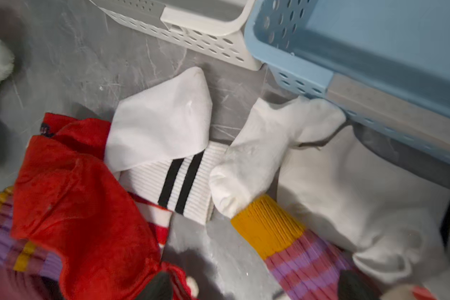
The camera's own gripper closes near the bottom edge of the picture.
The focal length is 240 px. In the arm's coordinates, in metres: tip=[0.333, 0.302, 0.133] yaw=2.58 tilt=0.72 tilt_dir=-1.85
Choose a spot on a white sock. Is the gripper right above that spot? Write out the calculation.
White sock: pixel (304, 120)
Spot straight below the gripper: (276, 246)
Error right in the picture ≈ 0.024 m
Error up in the picture ≈ 0.092 m
Picture right, in the arm's axes = (cos(yaw), sin(yaw)) = (cos(2.58), sin(2.58)) = (-0.846, 0.533)
Picture up, in the arm's axes = (-sin(yaw), cos(yaw)) = (-0.533, -0.846)
Move = error right × picture right + error up × picture up = 0.024 × (-0.846, 0.533) + 0.092 × (-0.533, -0.846) = (-0.069, -0.065) m
Target = tip + move = (0.333, 0.302) + (-0.069, -0.065) = (0.264, 0.237) m
Length of the move = √((-0.069)² + (-0.065)²) = 0.095 m
Lined up (within 0.02 m)? 0.095 ≥ 0.02, so no
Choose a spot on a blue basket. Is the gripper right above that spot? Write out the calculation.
Blue basket: pixel (425, 31)
Spot straight below the gripper: (276, 246)
Error right in the picture ≈ 0.128 m
Error up in the picture ≈ 0.166 m
Picture right, in the arm's axes = (cos(yaw), sin(yaw)) = (cos(2.58), sin(2.58)) = (-0.846, 0.533)
Picture up, in the arm's axes = (-sin(yaw), cos(yaw)) = (-0.533, -0.846)
Move = error right × picture right + error up × picture up = 0.128 × (-0.846, 0.533) + 0.166 × (-0.533, -0.846) = (-0.197, -0.072) m
Target = tip + move = (0.333, 0.302) + (-0.197, -0.072) = (0.136, 0.230) m
Length of the move = √((-0.197)² + (-0.072)²) = 0.210 m
Lined up (within 0.02 m)? 0.210 ≥ 0.02, so no
